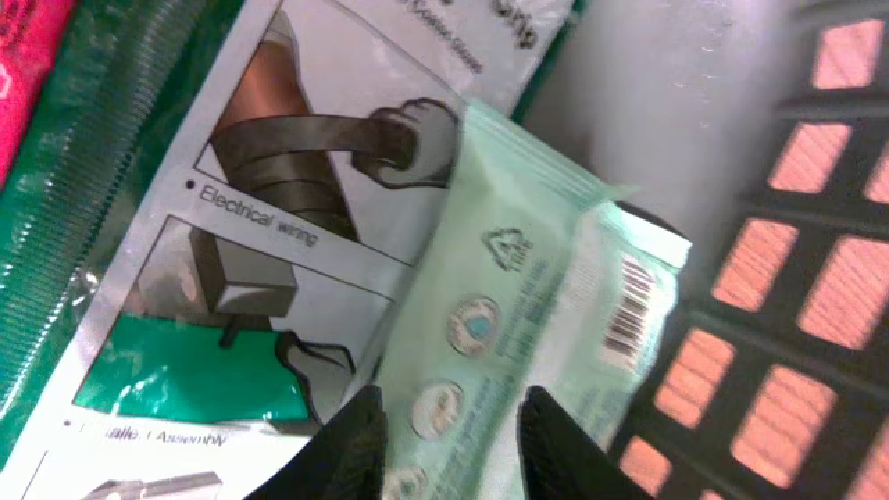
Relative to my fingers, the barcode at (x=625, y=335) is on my right.
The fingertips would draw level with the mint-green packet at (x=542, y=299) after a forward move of 0.013 m.
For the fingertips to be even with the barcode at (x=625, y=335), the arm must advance 0.022 m.
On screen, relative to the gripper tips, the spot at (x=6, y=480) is lower.
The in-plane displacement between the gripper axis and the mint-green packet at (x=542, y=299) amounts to 0.022 m to the right and 0.019 m up.
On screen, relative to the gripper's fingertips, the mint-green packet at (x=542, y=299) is higher.
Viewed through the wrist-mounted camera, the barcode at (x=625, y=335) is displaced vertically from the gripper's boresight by 0.003 m up.
